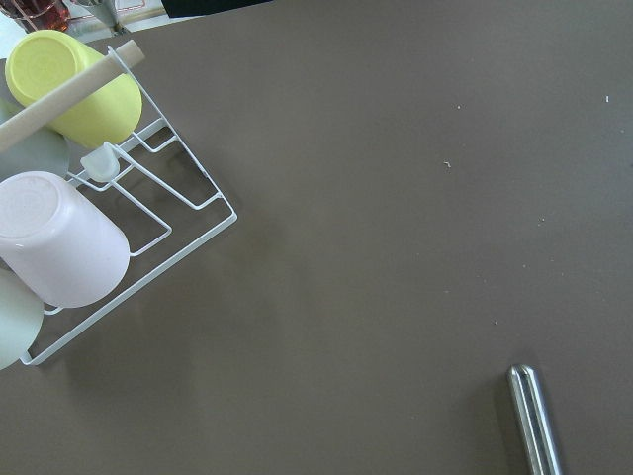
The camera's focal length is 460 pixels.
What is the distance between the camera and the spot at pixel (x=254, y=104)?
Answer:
Depth: 47.6cm.
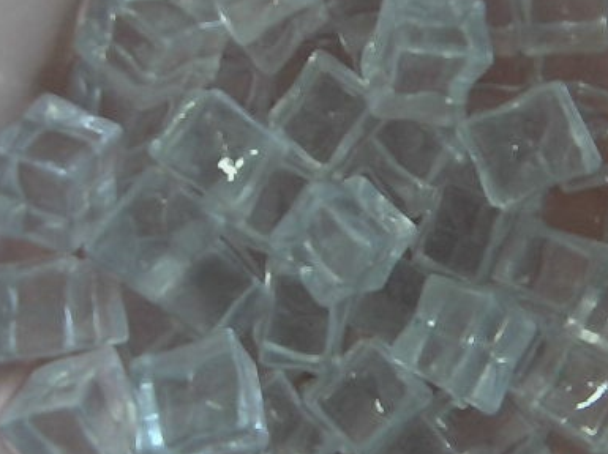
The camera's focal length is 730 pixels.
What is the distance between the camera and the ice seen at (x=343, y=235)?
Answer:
Depth: 17.0cm.
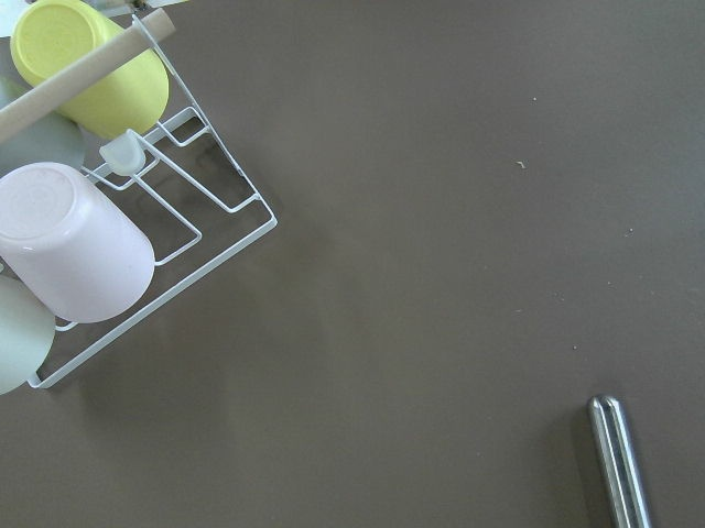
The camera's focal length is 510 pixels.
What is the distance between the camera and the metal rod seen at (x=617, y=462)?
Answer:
Depth: 35.4cm.
